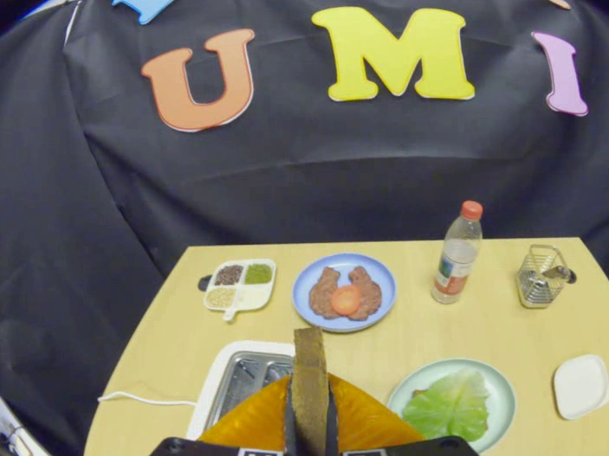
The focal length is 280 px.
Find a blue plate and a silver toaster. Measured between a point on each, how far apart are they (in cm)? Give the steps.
Blue plate: at (305, 284), depth ~ 58.0 cm
Silver toaster: at (245, 379), depth ~ 29.9 cm
Offset in the image plane ~ 12.1 cm
Depth offset = 58.0 - 29.9 = 28.1 cm
Distance = sqrt(offset in the image plane**2 + depth offset**2) = sqrt(12.1**2 + 28.1**2) = 30.6 cm
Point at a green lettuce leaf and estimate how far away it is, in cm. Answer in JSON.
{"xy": [450, 405], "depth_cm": 30.5}
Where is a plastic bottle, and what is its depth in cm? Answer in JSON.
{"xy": [456, 255], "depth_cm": 41.6}
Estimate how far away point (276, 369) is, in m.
0.290
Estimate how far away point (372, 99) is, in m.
0.551
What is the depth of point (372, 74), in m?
0.503
